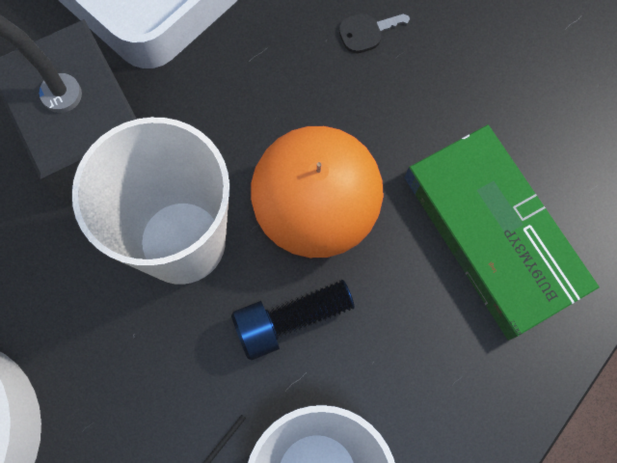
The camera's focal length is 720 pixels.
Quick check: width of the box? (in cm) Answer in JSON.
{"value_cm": 6.3}
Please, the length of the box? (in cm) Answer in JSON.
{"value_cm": 12.1}
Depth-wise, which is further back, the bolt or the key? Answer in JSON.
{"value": "key"}
